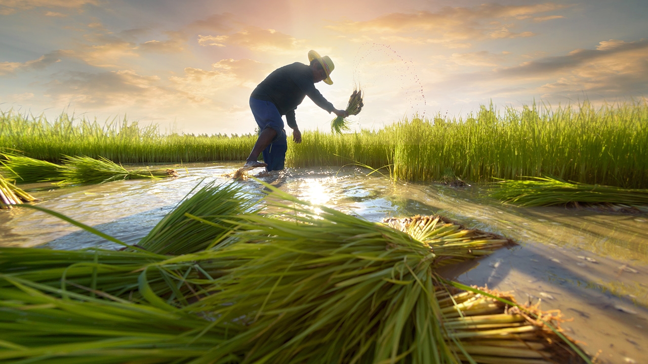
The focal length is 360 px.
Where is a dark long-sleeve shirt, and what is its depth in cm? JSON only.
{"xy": [290, 91], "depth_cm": 370.2}
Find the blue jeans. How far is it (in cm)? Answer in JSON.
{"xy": [275, 123], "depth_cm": 355.6}
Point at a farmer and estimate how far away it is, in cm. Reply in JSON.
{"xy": [286, 103], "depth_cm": 374.9}
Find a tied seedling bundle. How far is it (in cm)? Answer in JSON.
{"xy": [105, 171], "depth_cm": 309.4}
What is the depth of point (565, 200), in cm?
201.3
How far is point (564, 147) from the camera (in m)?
2.465
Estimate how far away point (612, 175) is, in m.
2.408
